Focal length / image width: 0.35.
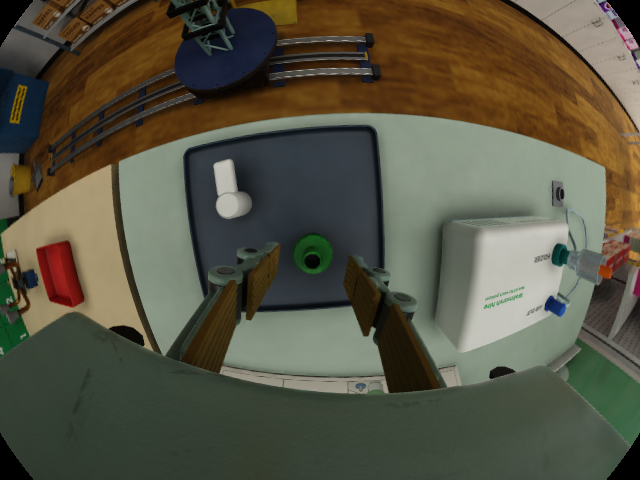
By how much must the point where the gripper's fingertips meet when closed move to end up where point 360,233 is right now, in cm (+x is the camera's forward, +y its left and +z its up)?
(6.9, -5.5, 3.7)

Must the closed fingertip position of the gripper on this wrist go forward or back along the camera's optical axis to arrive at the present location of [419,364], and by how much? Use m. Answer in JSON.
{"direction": "back", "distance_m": 0.128}

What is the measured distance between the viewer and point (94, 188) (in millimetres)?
247

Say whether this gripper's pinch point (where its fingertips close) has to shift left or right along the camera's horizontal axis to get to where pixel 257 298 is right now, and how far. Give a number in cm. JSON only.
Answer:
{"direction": "left", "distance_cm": 3.5}

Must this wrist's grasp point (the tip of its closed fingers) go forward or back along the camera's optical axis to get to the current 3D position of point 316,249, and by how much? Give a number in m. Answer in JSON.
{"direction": "forward", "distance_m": 0.040}

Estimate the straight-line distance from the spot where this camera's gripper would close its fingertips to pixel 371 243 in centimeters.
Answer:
10.3

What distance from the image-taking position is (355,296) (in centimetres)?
17.4

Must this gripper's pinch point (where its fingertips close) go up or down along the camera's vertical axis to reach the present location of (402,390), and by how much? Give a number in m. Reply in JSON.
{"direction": "down", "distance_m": 0.033}

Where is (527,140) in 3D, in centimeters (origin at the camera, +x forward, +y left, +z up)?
(24.4, -36.0, 17.3)

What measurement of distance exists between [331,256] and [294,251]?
0.04 meters

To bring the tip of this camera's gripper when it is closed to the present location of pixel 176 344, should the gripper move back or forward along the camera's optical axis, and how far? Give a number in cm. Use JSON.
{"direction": "back", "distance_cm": 13.2}

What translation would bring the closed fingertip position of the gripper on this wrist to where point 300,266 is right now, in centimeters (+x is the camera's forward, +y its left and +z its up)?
(5.7, 1.6, -0.1)

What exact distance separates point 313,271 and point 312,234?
0.04 metres

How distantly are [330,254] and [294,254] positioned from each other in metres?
0.04

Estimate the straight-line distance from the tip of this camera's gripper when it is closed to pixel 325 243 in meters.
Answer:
0.06

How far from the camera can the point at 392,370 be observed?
3.65 inches

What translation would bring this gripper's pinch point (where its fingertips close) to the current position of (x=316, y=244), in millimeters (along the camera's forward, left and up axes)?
(53, -3, 24)

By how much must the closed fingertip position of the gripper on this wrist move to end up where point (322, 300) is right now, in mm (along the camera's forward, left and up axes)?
(86, -10, -49)

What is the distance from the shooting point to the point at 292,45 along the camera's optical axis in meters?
0.86

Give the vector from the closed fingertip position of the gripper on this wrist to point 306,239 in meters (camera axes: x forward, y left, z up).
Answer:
(0.051, 0.008, 0.029)
